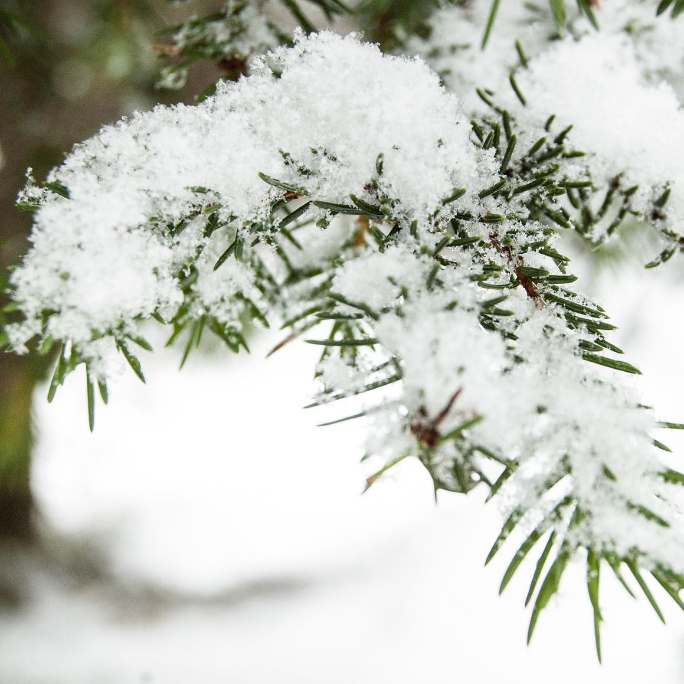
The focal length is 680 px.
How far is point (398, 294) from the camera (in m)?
0.14
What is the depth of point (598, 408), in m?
0.14
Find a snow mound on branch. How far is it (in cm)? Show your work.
Position in the image: (225, 155)
Opposite edges: (15, 274), (439, 87)
Apparent span = sqrt((439 - 15)^2 + (274 - 87)^2) = 463 px
Physical span: about 10.5 cm
Distance = focal length * physical span / apparent span = 680 * 10.5 / 463 = 15.4 cm
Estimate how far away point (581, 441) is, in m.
0.14
